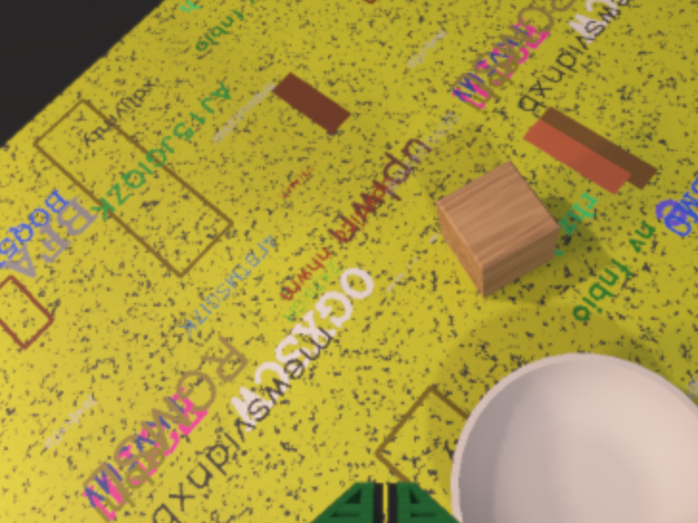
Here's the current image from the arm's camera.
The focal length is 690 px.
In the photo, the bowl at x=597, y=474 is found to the right of the gripper.
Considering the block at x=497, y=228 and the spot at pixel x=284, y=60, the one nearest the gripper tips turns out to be the block at x=497, y=228.
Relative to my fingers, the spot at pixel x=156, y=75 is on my left.
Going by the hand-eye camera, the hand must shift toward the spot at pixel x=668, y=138 up.
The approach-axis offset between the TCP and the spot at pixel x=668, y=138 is eight inches.
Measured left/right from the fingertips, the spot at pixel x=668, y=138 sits six inches right.
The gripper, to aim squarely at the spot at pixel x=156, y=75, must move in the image up.
